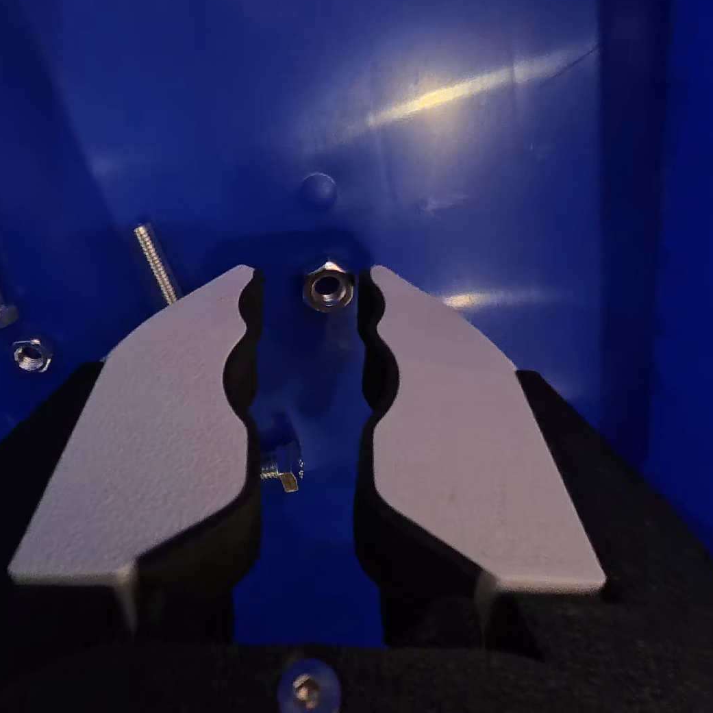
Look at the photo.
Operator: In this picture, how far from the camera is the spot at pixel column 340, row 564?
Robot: 210 mm
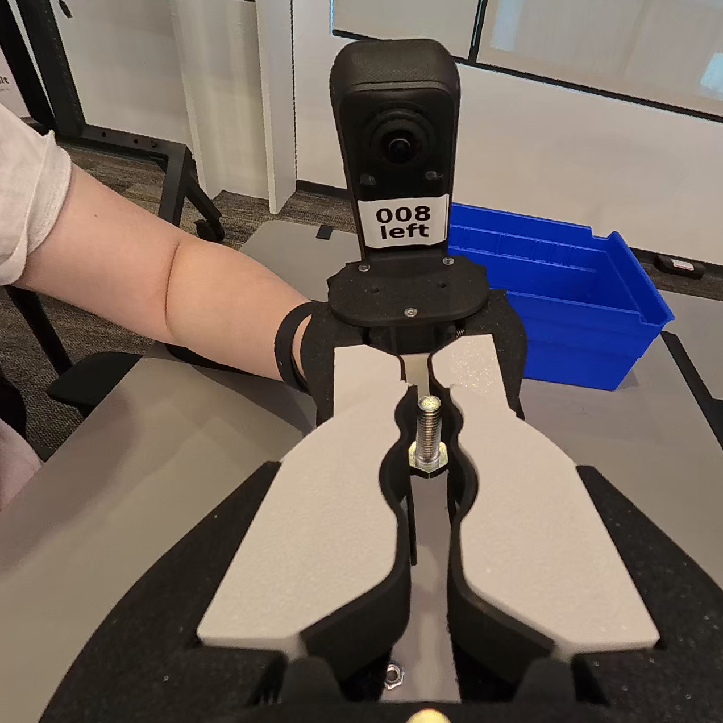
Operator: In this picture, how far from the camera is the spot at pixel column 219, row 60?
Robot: 2511 mm
